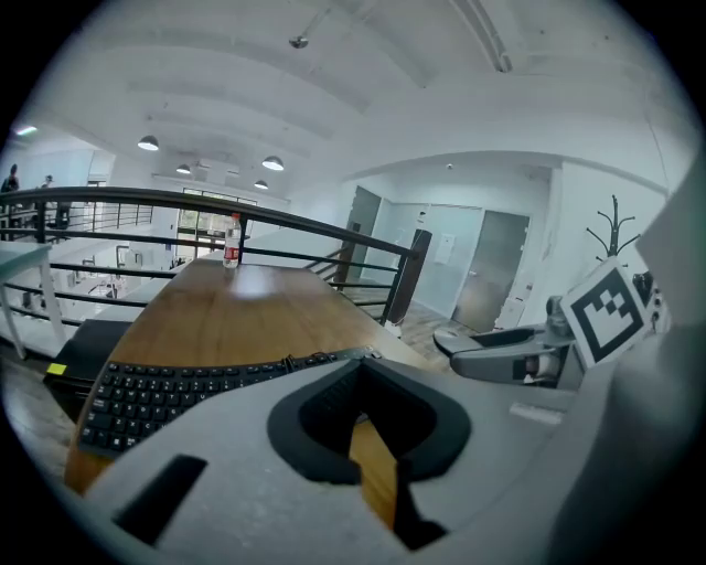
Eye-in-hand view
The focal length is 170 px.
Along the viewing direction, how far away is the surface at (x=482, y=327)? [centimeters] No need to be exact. Approx. 276 cm.
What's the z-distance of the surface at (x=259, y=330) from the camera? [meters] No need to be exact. Approx. 0.31 m.
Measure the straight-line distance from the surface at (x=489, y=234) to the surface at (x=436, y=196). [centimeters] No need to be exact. Approx. 150 cm.
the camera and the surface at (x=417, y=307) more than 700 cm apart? No.
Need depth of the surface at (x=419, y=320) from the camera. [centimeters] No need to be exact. Approx. 273 cm.
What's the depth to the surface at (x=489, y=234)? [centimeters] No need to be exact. Approx. 271 cm.
